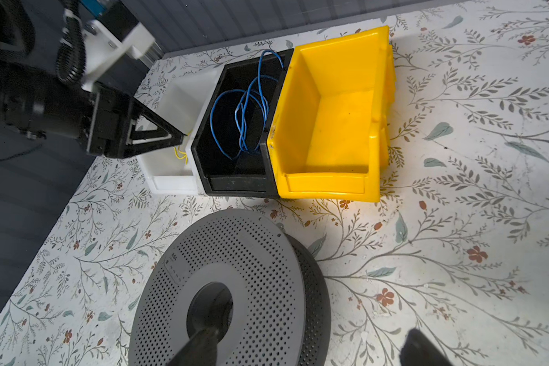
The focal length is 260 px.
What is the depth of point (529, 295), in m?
0.213
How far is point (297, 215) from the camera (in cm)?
33.4
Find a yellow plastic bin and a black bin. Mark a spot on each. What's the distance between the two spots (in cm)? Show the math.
Yellow plastic bin: pixel (329, 131), depth ~ 36.3 cm
Black bin: pixel (243, 177), depth ~ 33.5 cm
Difference in the image plane ~ 12.7 cm
Depth difference = 36.3 - 33.5 = 2.8 cm
Total distance = sqrt(difference in the image plane**2 + depth difference**2) = sqrt(12.7**2 + 2.8**2) = 13.0 cm
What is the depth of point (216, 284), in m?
0.269
